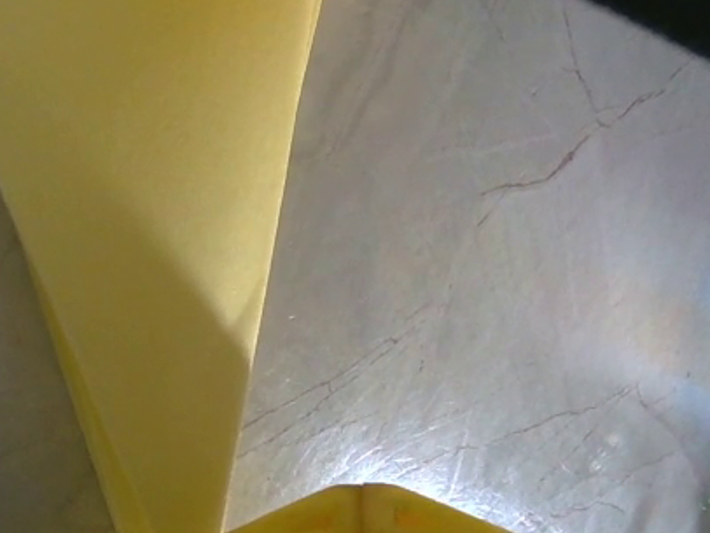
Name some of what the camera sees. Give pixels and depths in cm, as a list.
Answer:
- paper (140, 138): 6.6 cm
- marbled table (558, 243): 13.0 cm

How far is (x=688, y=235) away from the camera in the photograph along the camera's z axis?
0.568 ft

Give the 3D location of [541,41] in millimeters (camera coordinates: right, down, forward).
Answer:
(29, -35, 105)

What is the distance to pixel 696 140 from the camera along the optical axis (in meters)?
0.158

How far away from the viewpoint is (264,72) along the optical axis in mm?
73

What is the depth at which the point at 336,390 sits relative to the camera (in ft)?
0.330

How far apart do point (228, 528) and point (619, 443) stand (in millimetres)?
134

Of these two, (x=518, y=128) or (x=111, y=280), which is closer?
(x=111, y=280)

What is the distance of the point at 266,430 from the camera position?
0.306 feet

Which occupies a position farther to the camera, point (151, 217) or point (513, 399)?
point (513, 399)

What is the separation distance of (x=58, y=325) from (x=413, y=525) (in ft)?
0.146

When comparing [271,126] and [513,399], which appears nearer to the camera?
[271,126]

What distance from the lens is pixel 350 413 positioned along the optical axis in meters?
0.105

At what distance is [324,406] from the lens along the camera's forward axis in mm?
100

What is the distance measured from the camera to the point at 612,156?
133mm

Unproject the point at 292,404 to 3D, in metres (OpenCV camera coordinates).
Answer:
(-0.009, 0.019, 0.095)

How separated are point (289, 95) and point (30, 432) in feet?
0.147

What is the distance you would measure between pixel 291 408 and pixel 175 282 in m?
0.029
